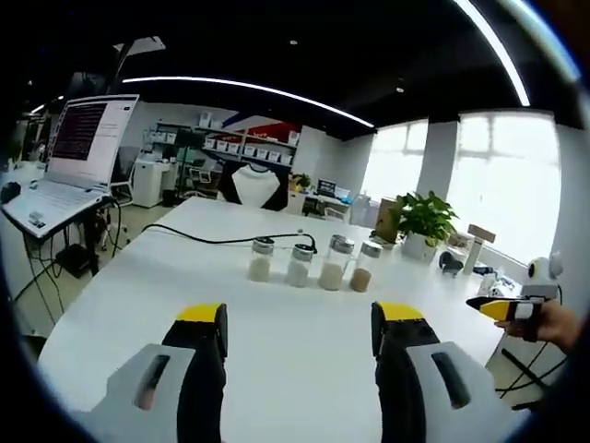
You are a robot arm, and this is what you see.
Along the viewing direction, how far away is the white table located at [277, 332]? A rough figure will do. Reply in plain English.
263 mm, roughly.
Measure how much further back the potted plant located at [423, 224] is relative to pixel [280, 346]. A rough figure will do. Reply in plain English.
My estimate is 633 mm.
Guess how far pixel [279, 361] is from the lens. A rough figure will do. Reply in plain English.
I'd estimate 208 mm.
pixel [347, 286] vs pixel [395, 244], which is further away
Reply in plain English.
I think pixel [395, 244].
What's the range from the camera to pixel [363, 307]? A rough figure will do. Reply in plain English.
Estimated at 382 mm.
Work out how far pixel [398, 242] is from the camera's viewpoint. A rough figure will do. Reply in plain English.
Pixel [398, 242] sits about 1163 mm away.
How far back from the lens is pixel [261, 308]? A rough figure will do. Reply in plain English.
Close to 311 mm.
